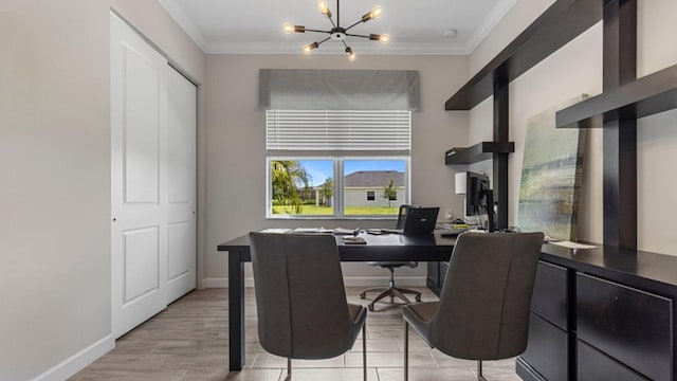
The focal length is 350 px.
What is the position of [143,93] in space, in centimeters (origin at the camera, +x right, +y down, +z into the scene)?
(-162, -80, 294)

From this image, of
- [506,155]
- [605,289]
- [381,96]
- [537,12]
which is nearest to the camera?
[605,289]

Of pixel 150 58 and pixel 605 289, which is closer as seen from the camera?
pixel 605 289

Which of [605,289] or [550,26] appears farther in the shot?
[550,26]

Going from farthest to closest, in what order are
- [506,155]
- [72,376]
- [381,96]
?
1. [381,96]
2. [506,155]
3. [72,376]

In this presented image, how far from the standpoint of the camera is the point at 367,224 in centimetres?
420

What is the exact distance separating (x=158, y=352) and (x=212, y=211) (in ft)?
6.39

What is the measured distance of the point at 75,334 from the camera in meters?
2.13

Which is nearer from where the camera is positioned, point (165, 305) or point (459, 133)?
point (165, 305)

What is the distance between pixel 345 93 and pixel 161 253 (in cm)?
257

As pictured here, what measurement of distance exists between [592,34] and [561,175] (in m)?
0.88

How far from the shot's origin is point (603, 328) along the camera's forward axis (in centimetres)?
145

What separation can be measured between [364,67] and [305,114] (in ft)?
2.94

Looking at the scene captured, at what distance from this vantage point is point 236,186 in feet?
13.7

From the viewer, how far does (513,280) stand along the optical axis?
4.73 ft

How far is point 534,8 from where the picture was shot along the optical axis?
2.76 meters

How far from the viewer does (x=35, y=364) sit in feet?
6.07

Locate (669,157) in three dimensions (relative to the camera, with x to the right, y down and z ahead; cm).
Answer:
(156, -16, 168)

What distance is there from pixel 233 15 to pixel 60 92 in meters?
1.96

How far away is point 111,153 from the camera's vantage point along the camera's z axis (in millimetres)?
2492

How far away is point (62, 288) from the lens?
203cm

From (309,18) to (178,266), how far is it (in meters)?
2.85

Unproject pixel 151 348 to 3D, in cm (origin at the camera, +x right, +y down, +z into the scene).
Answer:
(-132, 112, 250)
